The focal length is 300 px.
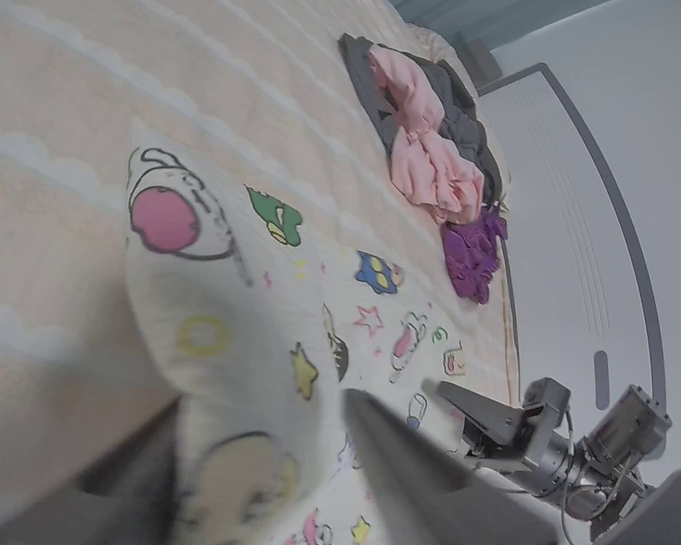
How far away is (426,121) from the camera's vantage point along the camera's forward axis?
1.279 ft

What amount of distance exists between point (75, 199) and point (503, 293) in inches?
41.76

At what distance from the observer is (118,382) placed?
0.102 meters

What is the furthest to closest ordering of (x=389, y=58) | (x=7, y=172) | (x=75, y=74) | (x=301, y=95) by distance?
(x=389, y=58) > (x=301, y=95) > (x=75, y=74) > (x=7, y=172)

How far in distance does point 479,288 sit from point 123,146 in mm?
538

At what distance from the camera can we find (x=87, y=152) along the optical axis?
0.335 ft

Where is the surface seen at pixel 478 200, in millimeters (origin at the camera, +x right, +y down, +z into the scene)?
(224, -111, 460)

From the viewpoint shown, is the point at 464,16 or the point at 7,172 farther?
the point at 464,16

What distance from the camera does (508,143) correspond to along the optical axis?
108.3 centimetres

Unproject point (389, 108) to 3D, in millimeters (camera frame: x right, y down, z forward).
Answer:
(78, -231, 391)

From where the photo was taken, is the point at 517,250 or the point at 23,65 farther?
the point at 517,250

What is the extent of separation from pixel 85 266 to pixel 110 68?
0.394ft

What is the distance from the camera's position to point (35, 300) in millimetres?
79

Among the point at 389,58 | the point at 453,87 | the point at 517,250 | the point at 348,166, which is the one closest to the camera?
the point at 348,166

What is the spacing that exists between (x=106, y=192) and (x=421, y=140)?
0.390 metres

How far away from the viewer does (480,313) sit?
0.632 m

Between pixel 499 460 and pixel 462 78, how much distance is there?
108.1cm

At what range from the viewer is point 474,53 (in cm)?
123.9

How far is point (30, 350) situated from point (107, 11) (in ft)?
0.693

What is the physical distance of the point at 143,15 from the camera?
0.130 m

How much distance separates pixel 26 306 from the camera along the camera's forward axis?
0.076 metres

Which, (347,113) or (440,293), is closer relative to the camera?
(347,113)

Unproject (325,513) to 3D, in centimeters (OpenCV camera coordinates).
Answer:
(-0.2, 17.7, 18.6)
